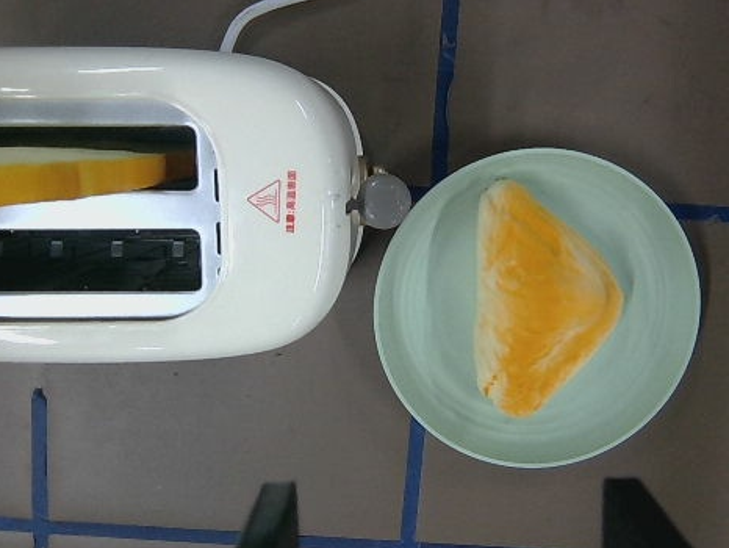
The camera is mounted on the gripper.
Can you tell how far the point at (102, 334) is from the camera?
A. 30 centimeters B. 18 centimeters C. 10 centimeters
A.
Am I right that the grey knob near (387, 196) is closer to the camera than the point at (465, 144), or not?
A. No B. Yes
B.
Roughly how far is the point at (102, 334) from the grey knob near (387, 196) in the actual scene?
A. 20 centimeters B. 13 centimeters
B.
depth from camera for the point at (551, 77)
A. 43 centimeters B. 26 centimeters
A.
